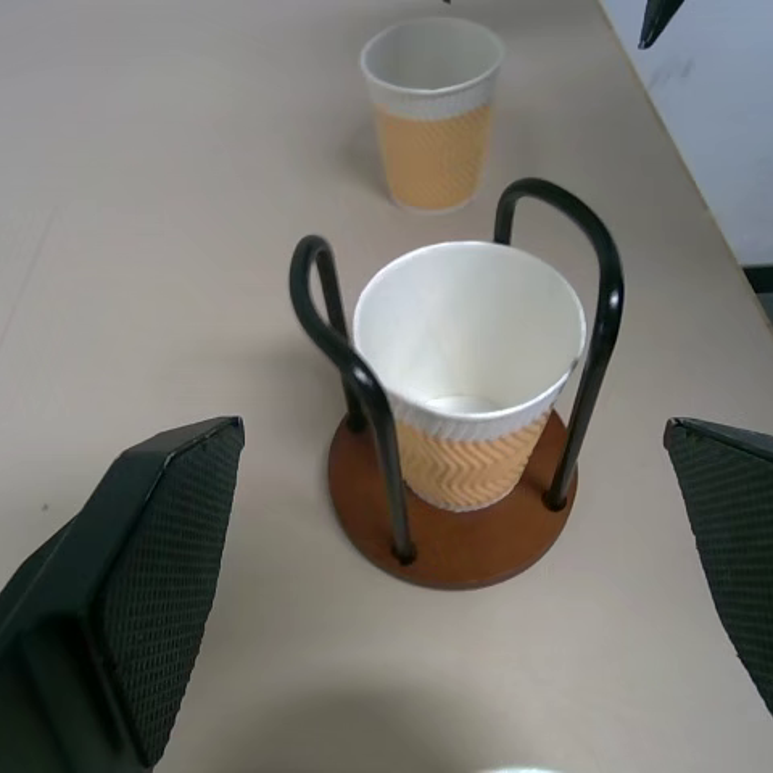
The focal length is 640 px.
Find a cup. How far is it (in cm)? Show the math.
Pixel: (430, 68)
Edges: (376, 115), (490, 115)
Apparent span = 490 − 376 = 114 px
True span ≈ 5.9 cm
Depth = focal length × true span / apparent span = 640 × 5.9 / 114 = 33.1 cm
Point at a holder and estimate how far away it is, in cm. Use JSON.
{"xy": [477, 548], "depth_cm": 24.9}
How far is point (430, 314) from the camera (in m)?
0.240
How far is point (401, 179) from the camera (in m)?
0.356
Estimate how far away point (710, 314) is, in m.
0.319
